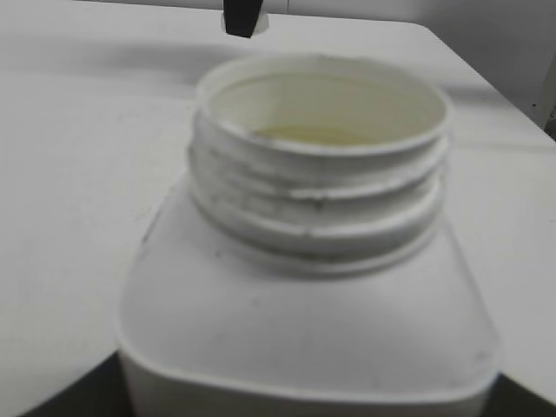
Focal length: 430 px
which is deeper point (107,168) or point (530,347)
Answer: Point (107,168).
From the camera's point of view, is point (60,347) more than 0.07 meters away?
Answer: Yes.
Please give distance of point (530,347) from point (101,274).
Answer: 0.172 meters.
What's the camera's distance to point (90,208)?
Answer: 0.213 meters.
Camera-to-point (101,274) range?
Answer: 0.180 meters.
Work out how far point (90,208) is from point (107,168).
Answer: 0.037 meters.
Which is further off, point (475,108) or point (9,112)?
Answer: Point (475,108).
